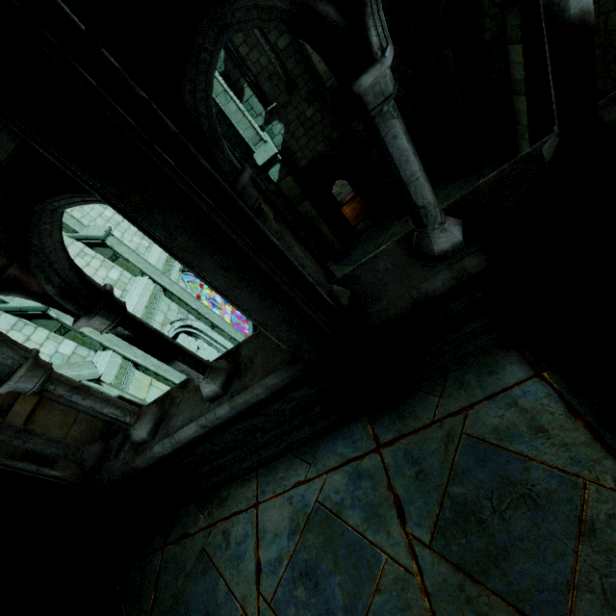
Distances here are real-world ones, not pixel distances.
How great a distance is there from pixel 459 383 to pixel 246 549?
2407 mm

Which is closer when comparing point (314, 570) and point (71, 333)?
point (314, 570)

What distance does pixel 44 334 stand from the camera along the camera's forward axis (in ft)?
22.7

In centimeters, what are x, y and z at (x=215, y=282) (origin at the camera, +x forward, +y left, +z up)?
(175, 53, 14)

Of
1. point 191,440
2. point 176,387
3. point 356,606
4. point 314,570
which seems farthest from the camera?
point 176,387

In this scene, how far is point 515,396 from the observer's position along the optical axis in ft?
7.43

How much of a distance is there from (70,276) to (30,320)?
263 inches

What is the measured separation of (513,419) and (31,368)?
365 cm

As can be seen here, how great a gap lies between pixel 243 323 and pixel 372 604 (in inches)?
535

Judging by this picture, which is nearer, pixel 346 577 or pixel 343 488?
pixel 346 577

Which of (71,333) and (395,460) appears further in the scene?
(71,333)

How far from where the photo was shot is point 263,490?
3.07 m

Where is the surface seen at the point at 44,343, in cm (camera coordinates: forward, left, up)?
(681, 582, -78)

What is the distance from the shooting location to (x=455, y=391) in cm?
254

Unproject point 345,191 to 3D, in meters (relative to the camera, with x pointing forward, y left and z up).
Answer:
(18.20, -2.19, 6.91)

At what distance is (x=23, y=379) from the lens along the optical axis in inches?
93.4

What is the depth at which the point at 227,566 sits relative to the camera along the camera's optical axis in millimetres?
2811

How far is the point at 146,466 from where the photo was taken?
3.01 meters

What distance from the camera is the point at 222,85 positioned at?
1003 centimetres

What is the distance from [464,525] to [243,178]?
8.37ft

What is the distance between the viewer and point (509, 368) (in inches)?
94.4

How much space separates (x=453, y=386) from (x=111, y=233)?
1074 centimetres

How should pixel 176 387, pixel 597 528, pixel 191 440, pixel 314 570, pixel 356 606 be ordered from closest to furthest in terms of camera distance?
pixel 597 528 → pixel 356 606 → pixel 314 570 → pixel 191 440 → pixel 176 387
